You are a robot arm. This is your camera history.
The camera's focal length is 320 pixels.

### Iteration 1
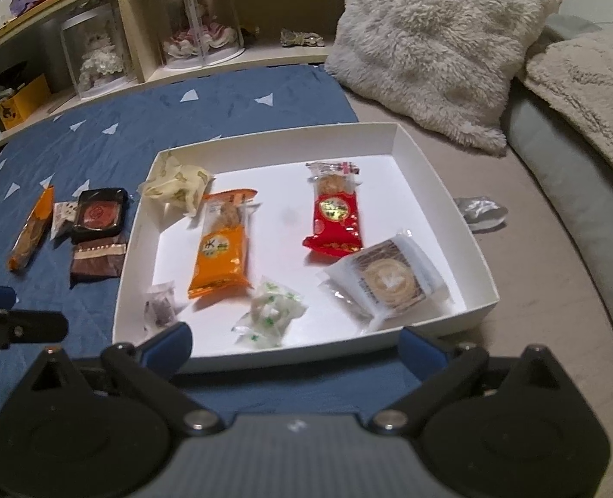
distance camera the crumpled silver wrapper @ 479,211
roughly 0.369 meters

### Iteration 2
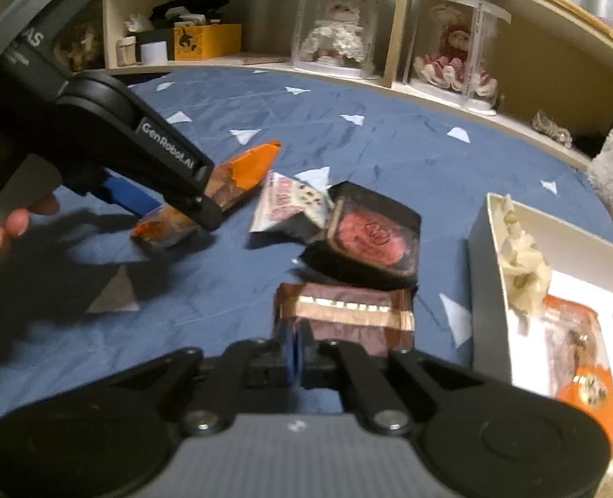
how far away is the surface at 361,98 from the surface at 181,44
roughly 0.486 meters
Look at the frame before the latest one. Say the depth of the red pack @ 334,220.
roughly 0.315 meters
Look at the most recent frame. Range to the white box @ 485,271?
roughly 0.197 meters
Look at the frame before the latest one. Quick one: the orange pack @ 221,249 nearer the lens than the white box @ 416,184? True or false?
true
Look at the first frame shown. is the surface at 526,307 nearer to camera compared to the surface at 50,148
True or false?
true
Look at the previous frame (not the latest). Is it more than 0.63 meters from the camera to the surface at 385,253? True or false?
false
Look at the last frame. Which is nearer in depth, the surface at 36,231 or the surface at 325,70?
the surface at 36,231
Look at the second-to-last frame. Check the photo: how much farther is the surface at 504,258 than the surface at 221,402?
roughly 0.111 meters
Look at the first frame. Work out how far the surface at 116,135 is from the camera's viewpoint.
roughly 0.466 meters
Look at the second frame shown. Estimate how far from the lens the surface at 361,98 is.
roughly 0.455 meters
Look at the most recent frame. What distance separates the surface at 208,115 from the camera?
roughly 0.363 meters
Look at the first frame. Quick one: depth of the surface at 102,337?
roughly 0.269 meters
